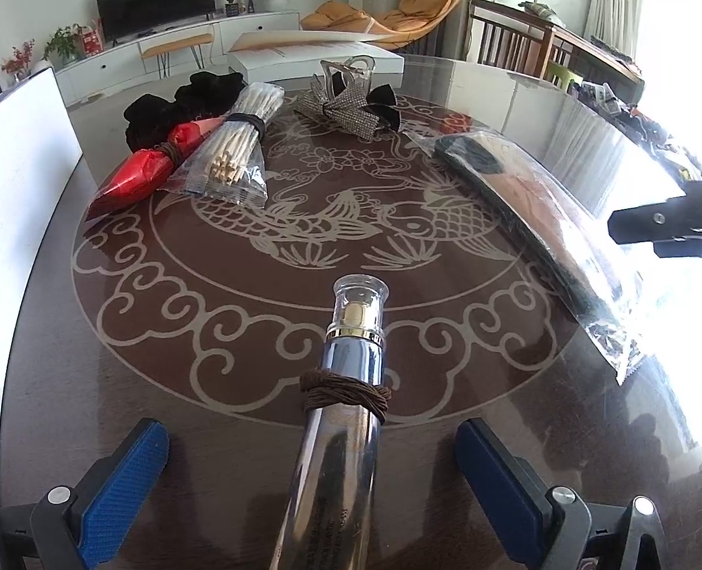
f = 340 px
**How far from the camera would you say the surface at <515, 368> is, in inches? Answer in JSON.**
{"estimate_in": 5}

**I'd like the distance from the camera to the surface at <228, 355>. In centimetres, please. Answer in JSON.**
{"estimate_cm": 12}

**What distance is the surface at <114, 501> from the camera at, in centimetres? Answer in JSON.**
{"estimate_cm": 6}

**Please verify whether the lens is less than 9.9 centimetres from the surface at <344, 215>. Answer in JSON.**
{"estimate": false}

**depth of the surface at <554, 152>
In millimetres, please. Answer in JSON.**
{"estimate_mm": 300}

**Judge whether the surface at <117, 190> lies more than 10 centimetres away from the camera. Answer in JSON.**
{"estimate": true}

